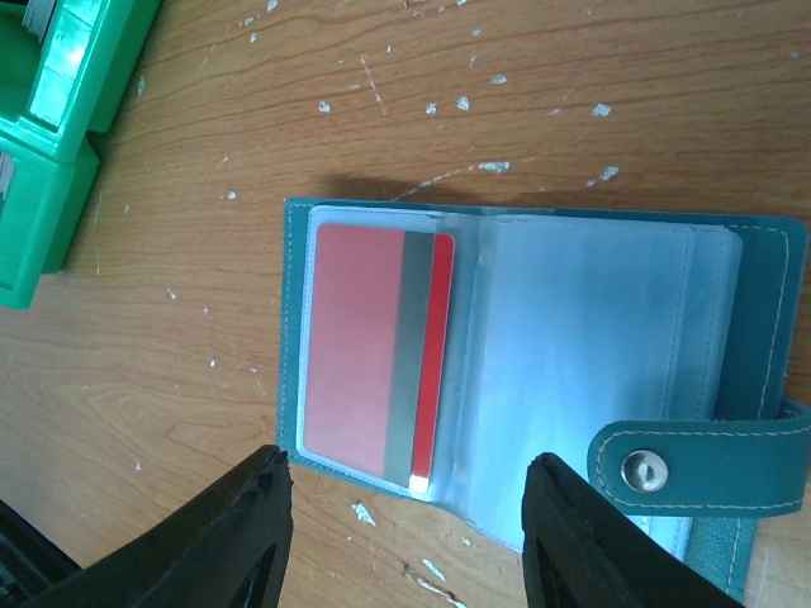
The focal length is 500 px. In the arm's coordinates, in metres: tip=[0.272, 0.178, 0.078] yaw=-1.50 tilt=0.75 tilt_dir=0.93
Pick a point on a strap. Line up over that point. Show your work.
Strap: at (730, 469)
Spot straight below the gripper: (524, 414)
Offset right in the picture ≈ 0.049 m
Offset up in the picture ≈ -0.004 m
Picture right, in the arm's axes = (cos(yaw), sin(yaw)) = (cos(-1.50), sin(-1.50)) = (0.071, -0.997)
Picture up, in the arm's axes = (-sin(yaw), cos(yaw)) = (0.997, 0.071)
Move = offset right × picture right + offset up × picture up = 0.049 × (0.071, -0.997) + (-0.004) × (0.997, 0.071) = (-0.001, -0.049) m
Target = tip + move = (0.272, 0.178) + (-0.001, -0.049) = (0.271, 0.129) m
Length of the move = √((-0.001)² + (-0.049)²) = 0.049 m
Lined up before moving (within 0.02 m)? 0.049 ≥ 0.02, so no
